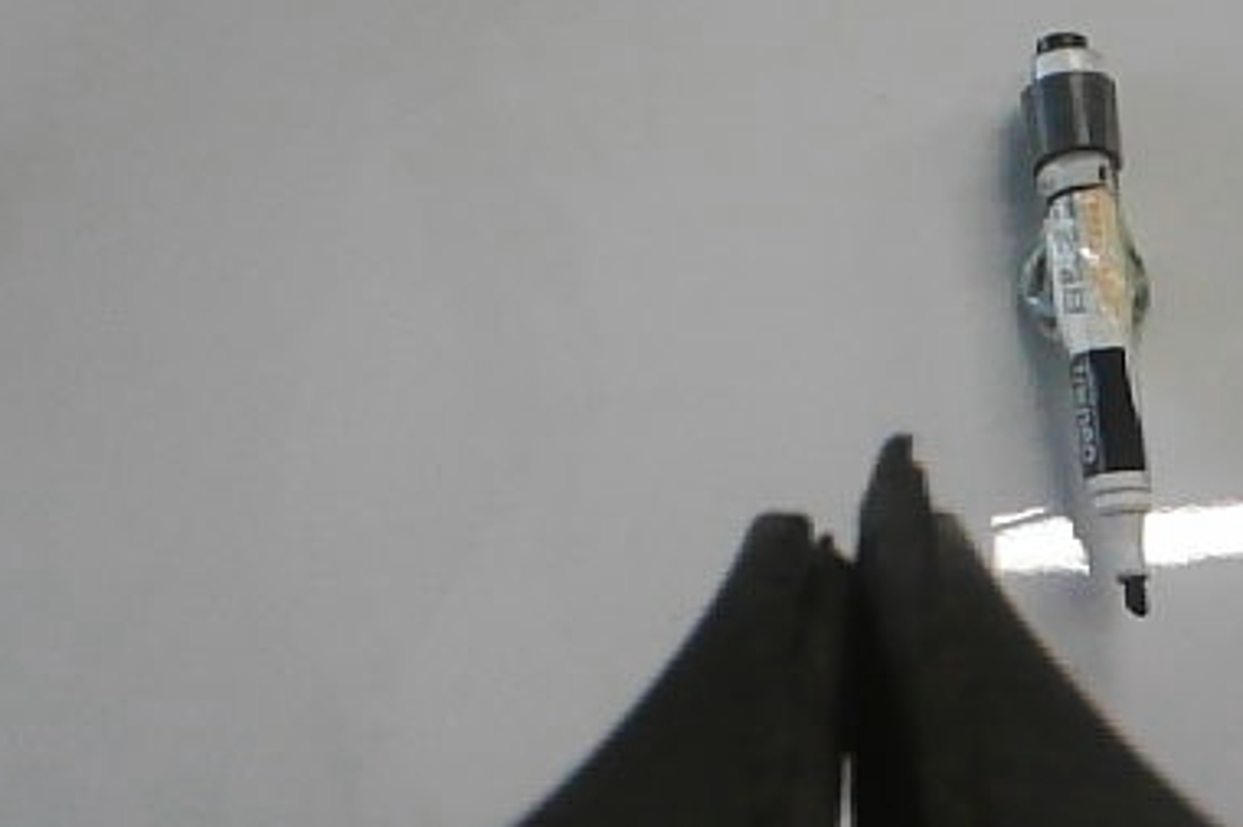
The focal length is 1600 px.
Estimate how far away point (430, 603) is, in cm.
38.1
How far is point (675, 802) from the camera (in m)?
0.079
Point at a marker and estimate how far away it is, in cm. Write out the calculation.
Pixel: (1081, 282)
Edges: (1078, 33), (1094, 569)
Span in pixels = sqrt((1094 - 1078)**2 + (569 - 33)**2) = 536 px
Real span ~ 12.9 cm
Depth = focal length * real span / span in pixels = 1600 * 12.9 / 536 = 38.5 cm
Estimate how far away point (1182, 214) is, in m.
0.401
